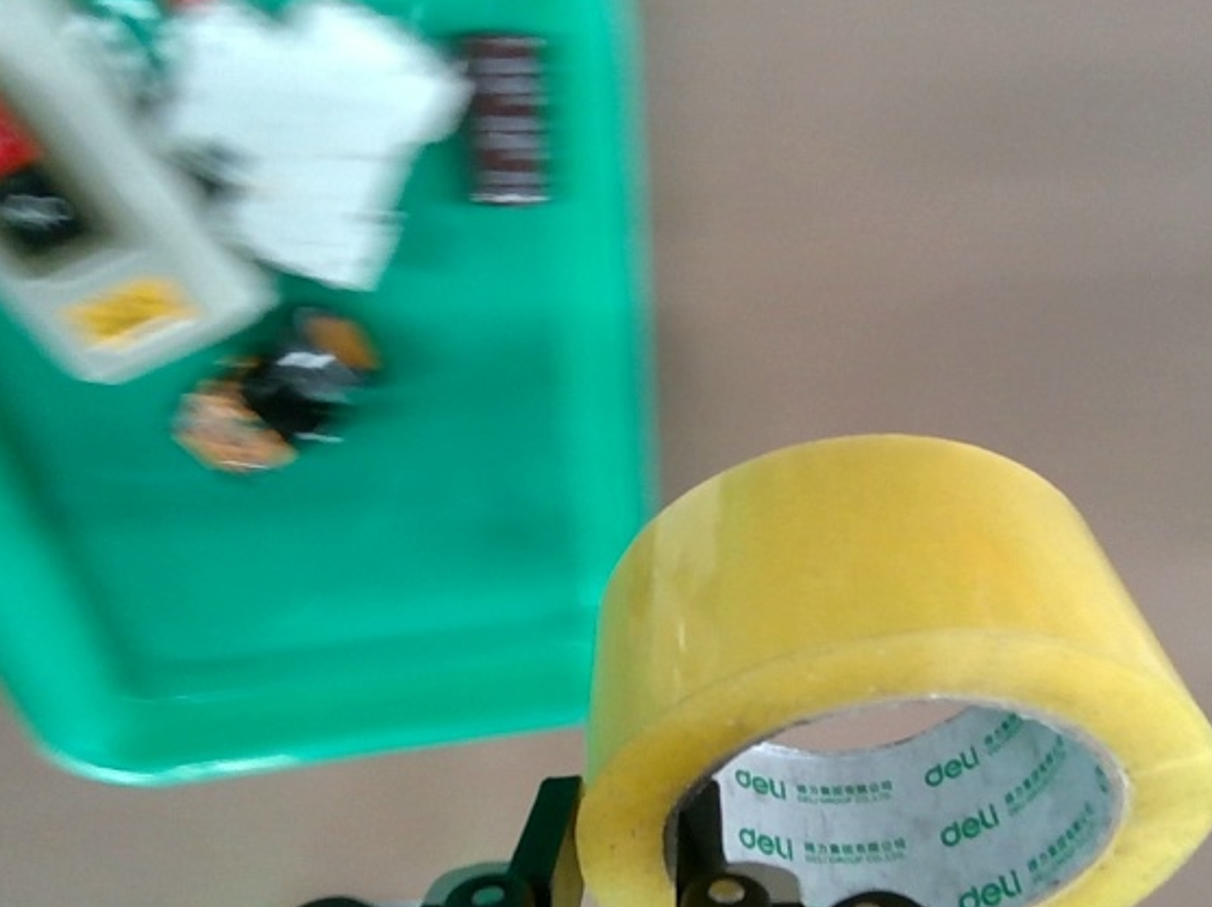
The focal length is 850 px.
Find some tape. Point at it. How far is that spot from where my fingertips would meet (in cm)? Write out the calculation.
Where the fingertips would meet: pixel (630, 826), depth ≈ 16.4 cm
Tape: pixel (854, 573), depth ≈ 11.8 cm
Ahead = object depth - fingertip depth = 11.8 - 16.4 = -4.6 cm
Right of the fingertips ≈ 3.4 cm
Down from the fingertips ≈ -5.3 cm
Straight-line distance = √(ahead² + right² + down²) = √((-4.6)² + 3.4² + (-5.3)²) = 7.8 cm
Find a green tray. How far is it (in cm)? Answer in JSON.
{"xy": [384, 594], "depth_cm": 38.0}
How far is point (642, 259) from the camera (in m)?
0.319
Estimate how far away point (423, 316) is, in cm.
31.2
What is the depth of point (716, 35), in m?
0.281
